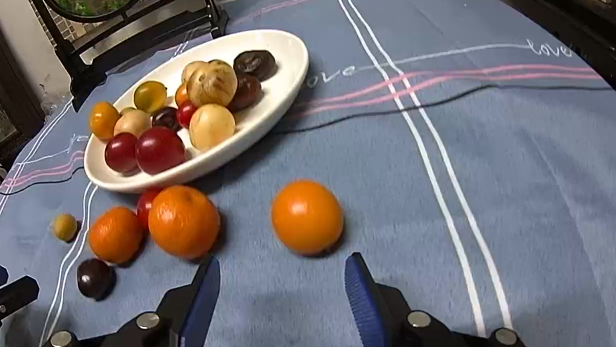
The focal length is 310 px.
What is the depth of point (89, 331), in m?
0.172
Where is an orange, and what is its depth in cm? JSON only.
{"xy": [183, 219], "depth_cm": 16.8}
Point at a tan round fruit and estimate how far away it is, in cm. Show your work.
Location: (211, 124)
Endpoints: (189, 136), (231, 113)
Apparent span = √((231 - 189)² + (136 - 113)²) = 48 px
Actual span ≈ 3.7 cm
Distance = focal length × actual span / apparent span = 310 × 3.7 / 48 = 23.9 cm
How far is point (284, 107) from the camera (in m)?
0.225
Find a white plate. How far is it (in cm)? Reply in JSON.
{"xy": [253, 124], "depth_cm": 20.8}
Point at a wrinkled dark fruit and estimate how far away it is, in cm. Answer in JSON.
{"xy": [95, 275], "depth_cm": 18.3}
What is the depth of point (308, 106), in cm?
25.4
